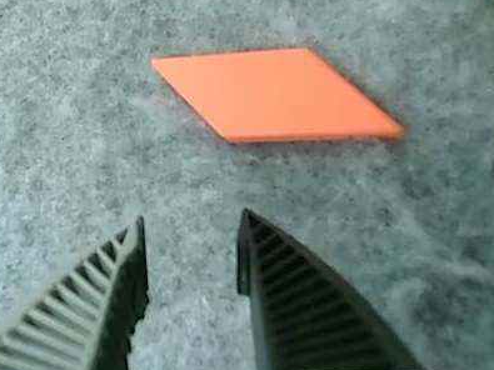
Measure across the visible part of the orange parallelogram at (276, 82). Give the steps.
Actual size: about 2.5 cm
Opposite edges: (276, 49), (278, 142)
Apparent size = sqrt((278 - 276)^2 + (142 - 49)^2) = 93 px
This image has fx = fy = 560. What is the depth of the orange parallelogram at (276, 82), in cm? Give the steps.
Distance = focal length * actual size / apparent size = 560 * 2.5 / 93 = 15.1 cm
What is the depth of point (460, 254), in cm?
13.6
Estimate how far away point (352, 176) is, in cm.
14.7
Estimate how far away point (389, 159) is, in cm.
14.5
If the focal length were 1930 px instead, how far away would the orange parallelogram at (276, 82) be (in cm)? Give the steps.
Distance = focal length * actual size / apparent size = 1930 * 2.5 / 93 = 51.9 cm
